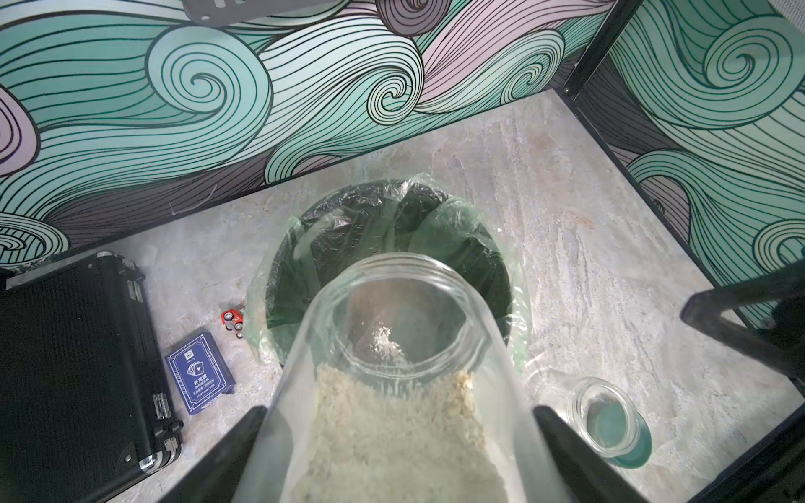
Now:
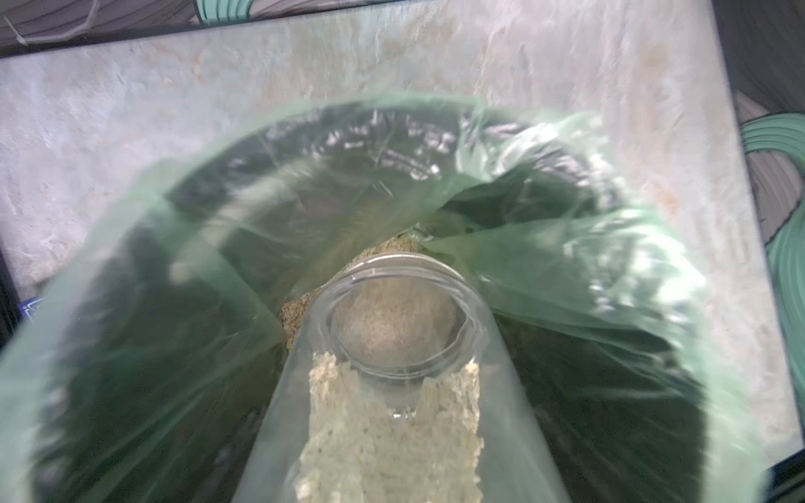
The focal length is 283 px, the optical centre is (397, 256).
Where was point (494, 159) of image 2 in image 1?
[399, 193]
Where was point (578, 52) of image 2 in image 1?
[490, 150]
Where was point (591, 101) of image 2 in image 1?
[507, 174]
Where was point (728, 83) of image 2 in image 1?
[598, 144]
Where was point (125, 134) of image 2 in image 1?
[226, 249]
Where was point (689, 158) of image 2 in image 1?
[589, 192]
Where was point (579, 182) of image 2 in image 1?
[431, 194]
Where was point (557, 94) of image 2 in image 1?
[483, 175]
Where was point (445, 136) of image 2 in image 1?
[380, 189]
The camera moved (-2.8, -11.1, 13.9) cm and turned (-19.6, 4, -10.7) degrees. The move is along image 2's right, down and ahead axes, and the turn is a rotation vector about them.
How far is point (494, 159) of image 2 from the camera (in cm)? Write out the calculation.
Match in image 1: (399, 193)
Lens distortion: small
Corrected for the turn = (399, 193) rotated by (19.6, -4, 10.7) degrees = (401, 78)
Disparity in x = 401 - 494 = -93 px
Pixels from centre = 401 - 397 = 4 px
Depth = (focal length · move right - pixels from centre · move ahead) / disparity = (283 · (-2.8) - 4 · 13.9) / (-93) = (-792.4 - 55.6) / (-93) = -848 / (-93) = 9.1 cm
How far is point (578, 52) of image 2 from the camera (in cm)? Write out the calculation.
Match in image 1: (490, 150)
Lens distortion: small, but non-square pixels can throw off triangulation
Estimated depth ≈ 37.5 cm
